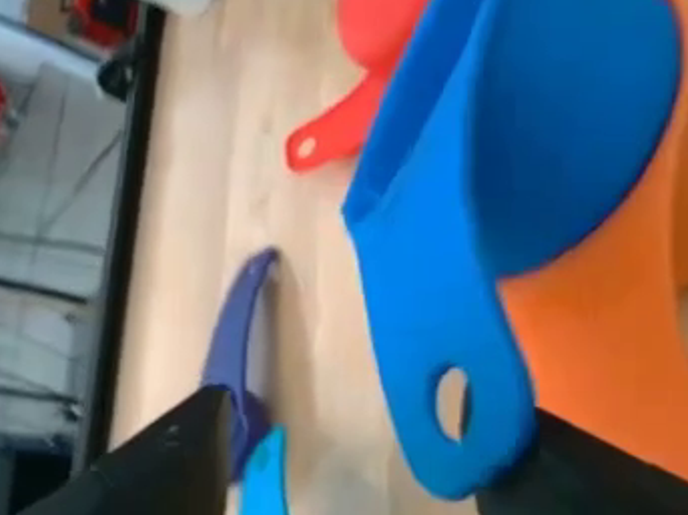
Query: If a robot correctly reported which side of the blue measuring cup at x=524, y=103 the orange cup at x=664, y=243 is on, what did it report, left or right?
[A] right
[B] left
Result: [A]
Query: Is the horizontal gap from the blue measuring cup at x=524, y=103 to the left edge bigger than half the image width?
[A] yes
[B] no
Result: [A]
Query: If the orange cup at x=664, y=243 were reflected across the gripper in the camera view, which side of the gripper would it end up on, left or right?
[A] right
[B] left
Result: [B]
